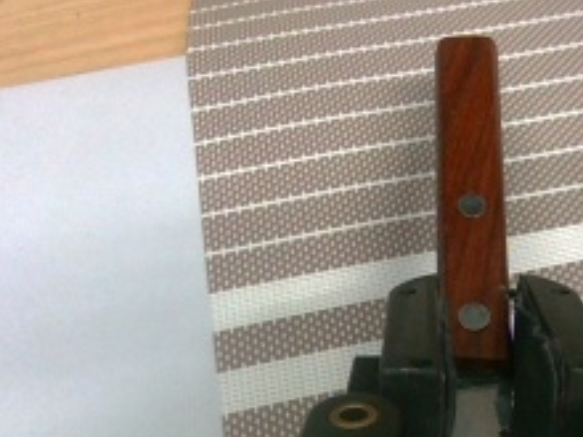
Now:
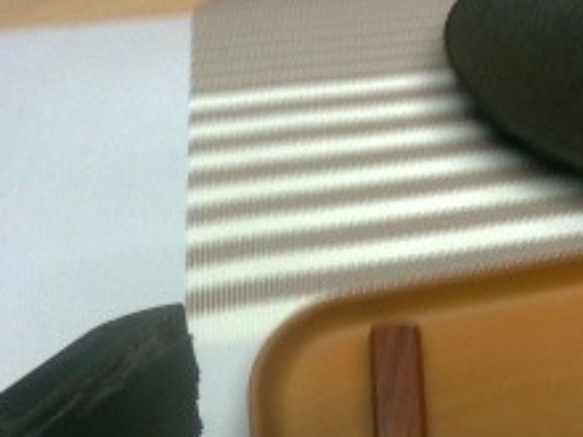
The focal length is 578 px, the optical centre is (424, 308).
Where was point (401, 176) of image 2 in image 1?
out of view
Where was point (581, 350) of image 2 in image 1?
out of view
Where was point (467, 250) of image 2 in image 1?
out of view
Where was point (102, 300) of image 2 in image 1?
out of view
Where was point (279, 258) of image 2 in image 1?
out of view
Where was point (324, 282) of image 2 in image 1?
out of view
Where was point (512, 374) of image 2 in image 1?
out of view
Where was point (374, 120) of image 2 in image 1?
hidden
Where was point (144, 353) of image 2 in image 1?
on the gripper
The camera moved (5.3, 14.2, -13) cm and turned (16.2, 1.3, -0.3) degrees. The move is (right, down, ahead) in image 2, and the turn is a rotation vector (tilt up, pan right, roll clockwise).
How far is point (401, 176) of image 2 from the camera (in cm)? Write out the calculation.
In image 1: out of view, so can't triangulate
Depth by eye ≈ 25.0 cm
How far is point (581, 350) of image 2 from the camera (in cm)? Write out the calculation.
In image 1: out of view, so can't triangulate
Depth by eye ≈ 19.3 cm
